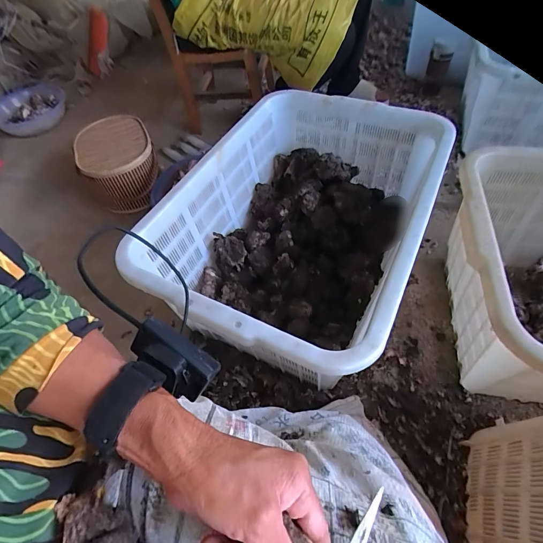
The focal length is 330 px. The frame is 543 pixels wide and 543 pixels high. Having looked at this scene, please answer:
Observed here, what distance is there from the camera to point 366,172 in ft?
3.030

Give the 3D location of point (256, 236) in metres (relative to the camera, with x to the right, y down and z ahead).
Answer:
(-0.036, -0.083, 0.787)

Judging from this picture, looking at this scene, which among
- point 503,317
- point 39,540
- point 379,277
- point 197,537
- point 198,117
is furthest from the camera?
point 198,117

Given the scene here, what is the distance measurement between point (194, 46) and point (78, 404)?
1041 mm

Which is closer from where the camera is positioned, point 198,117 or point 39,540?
point 39,540

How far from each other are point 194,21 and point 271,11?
20.3 cm

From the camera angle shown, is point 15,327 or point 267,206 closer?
point 15,327

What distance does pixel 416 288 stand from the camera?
0.795 m

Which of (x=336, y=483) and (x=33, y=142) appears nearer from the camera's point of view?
(x=336, y=483)

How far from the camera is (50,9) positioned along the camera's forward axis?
5.164ft

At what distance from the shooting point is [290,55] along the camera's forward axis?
888mm

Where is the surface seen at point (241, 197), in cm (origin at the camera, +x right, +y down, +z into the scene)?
(-7.5, -18.3, 82.3)

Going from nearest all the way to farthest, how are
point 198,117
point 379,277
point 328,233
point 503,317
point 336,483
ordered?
point 336,483 < point 503,317 < point 379,277 < point 328,233 < point 198,117

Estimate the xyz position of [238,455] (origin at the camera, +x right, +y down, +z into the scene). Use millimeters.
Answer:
(-21, 115, 209)

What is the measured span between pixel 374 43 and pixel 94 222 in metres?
1.349

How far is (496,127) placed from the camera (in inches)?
39.20

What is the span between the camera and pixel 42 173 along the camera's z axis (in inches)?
49.10

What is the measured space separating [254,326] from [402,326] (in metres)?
0.424

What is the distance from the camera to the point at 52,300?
23.7cm

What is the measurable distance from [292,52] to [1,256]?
903mm

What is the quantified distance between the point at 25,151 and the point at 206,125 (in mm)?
697

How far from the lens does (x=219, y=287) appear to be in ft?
2.436

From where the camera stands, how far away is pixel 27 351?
0.215 meters
